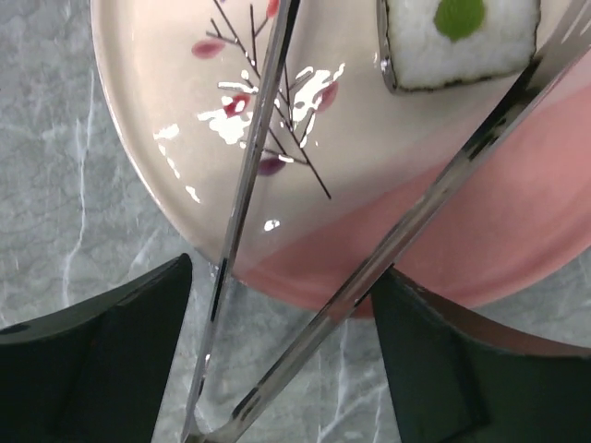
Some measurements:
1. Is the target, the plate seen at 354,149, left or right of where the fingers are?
That's right.
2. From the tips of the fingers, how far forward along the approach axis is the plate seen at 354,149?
2.9cm.
